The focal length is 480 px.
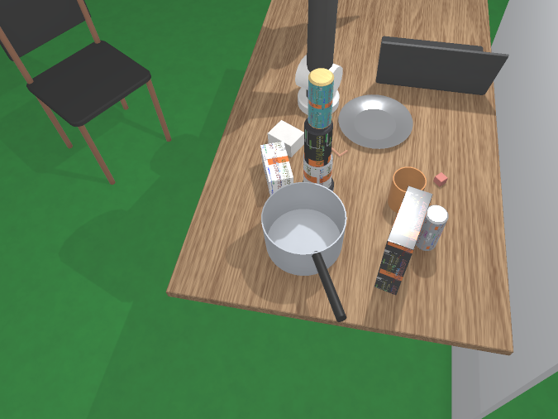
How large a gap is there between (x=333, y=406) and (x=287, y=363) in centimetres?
24.1

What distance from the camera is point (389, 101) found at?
1.445 m

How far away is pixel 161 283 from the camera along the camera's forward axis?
2.159 m

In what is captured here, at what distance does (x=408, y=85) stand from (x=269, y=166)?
57.4cm

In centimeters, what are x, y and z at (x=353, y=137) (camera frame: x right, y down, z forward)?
(21.6, -20.8, 137.2)

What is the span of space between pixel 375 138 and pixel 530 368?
2.342 feet

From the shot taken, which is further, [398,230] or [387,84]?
[387,84]

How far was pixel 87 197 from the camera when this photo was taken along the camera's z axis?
2439 millimetres

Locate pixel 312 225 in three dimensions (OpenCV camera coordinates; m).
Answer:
(0.088, 0.041, 1.230)

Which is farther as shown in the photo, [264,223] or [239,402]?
[239,402]

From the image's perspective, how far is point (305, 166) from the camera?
3.870 ft

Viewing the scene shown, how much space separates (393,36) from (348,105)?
0.399m

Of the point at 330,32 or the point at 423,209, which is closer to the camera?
the point at 423,209

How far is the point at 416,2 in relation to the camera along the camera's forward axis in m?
1.741

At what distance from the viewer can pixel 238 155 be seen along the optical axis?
4.512 ft

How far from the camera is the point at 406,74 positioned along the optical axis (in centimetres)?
143.1

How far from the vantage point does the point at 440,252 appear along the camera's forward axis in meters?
1.174
